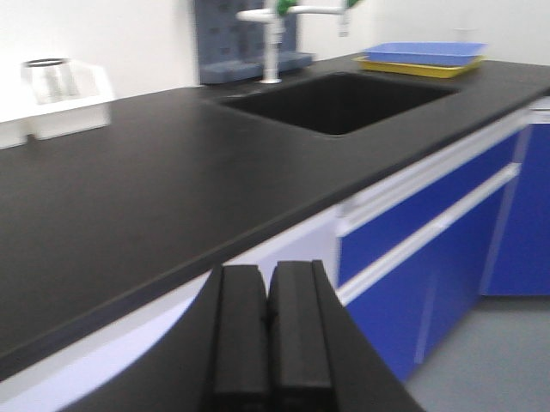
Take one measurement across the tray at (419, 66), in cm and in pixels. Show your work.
Physical span ≈ 35.0 cm
Opposite edges: (361, 67), (478, 66)
Span in pixels = sqrt((478 - 361)^2 + (67 - 66)^2) = 117 px
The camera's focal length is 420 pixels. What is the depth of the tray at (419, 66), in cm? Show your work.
Depth = focal length * physical span / span in pixels = 420 * 35.0 / 117 = 125.6 cm
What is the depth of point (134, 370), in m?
0.077
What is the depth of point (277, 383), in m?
0.078
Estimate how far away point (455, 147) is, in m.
0.849
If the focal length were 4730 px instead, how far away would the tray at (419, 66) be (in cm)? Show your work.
Depth = focal length * physical span / span in pixels = 4730 * 35.0 / 117 = 1415.0 cm
